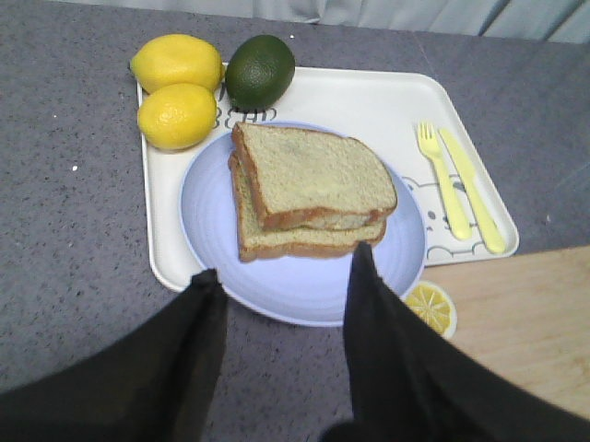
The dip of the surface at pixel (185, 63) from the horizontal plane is 13°.
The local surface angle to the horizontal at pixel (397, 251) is 44°.
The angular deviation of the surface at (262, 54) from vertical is 74°.
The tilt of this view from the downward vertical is 33°.
